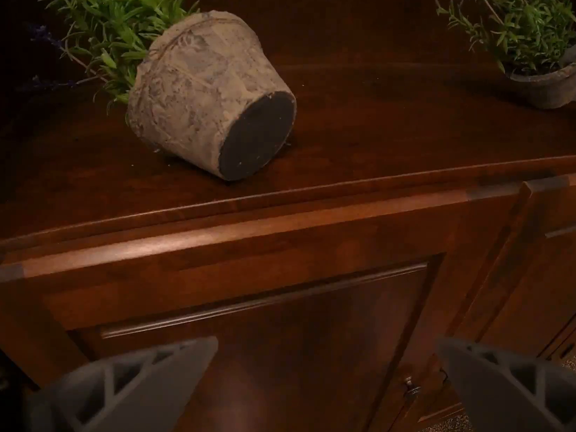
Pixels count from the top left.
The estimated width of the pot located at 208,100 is 9.2 centimeters.
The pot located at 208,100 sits 16.8 centimeters from the camera.
